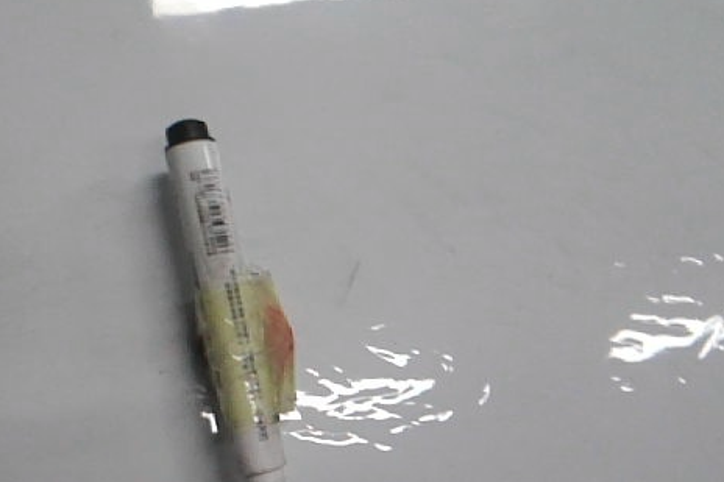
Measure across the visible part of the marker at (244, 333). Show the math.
Real size ≈ 2.7 cm
Opposite edges: (204, 343), (288, 323)
Size in pixels = √((288 − 204)² + (343 − 323)²) = 86 px
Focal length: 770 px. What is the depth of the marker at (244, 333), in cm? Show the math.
Depth = focal length × real size / size in pixels = 770 × 2.7 / 86 = 24.2 cm
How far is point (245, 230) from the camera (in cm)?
25.0
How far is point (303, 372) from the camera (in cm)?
25.2
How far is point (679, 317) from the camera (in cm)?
27.6
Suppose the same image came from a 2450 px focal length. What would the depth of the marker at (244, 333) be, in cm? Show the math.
Depth = focal length × real size / size in pixels = 2450 × 2.7 / 86 = 76.9 cm
